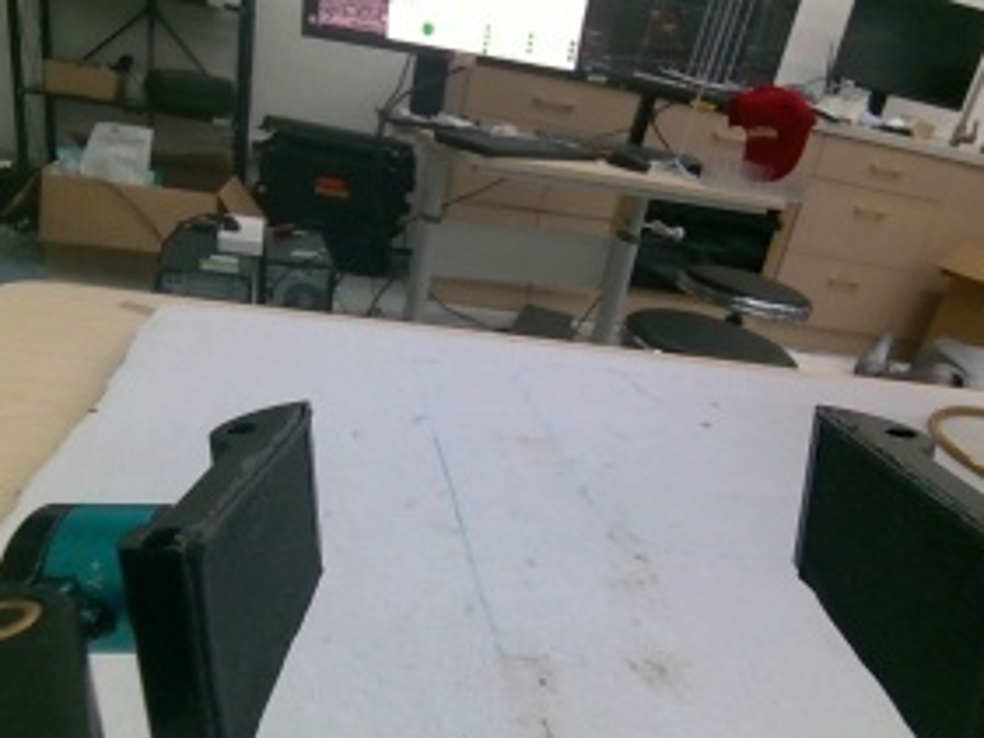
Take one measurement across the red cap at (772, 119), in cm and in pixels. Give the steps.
Real size ≈ 20.1 cm
Edges: (772, 85), (772, 180)
Apparent size = 180 − 85 = 95 px
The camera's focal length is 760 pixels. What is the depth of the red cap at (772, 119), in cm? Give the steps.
Distance = focal length × real size / apparent size = 760 × 20.1 / 95 = 160.8 cm
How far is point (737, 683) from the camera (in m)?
0.22
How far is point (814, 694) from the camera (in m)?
0.22
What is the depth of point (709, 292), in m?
1.77
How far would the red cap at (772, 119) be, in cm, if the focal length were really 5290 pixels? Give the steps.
Distance = focal length × real size / apparent size = 5290 × 20.1 / 95 = 1119.3 cm
